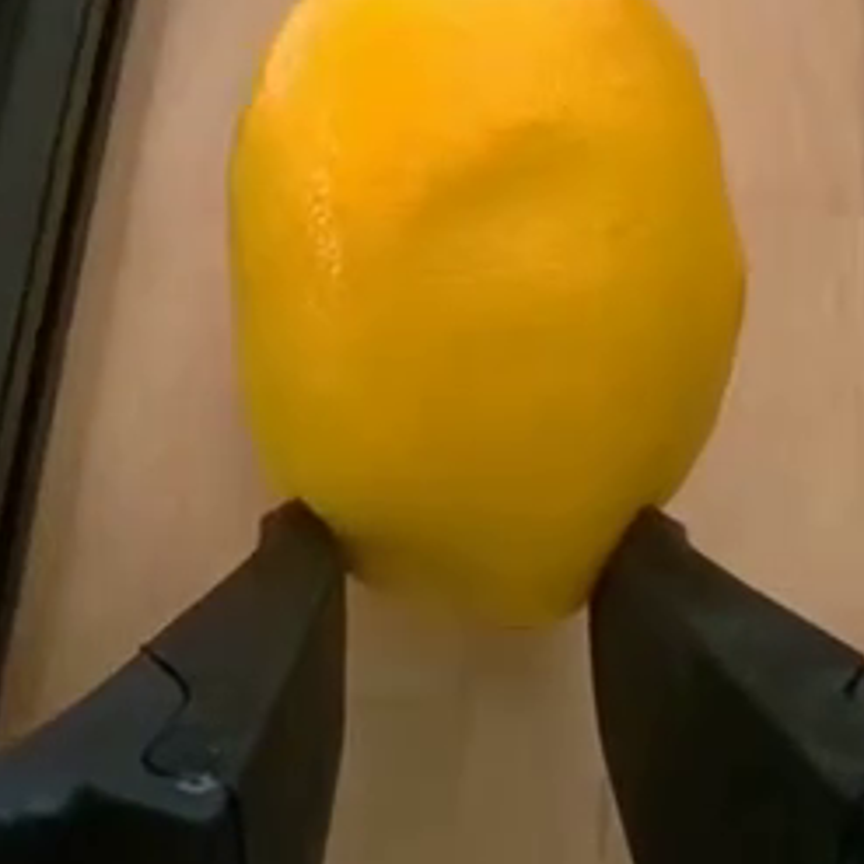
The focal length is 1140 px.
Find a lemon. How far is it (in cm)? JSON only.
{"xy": [484, 225], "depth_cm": 8.5}
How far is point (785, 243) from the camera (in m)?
0.143
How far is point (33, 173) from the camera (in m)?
0.122
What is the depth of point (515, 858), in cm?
12.0
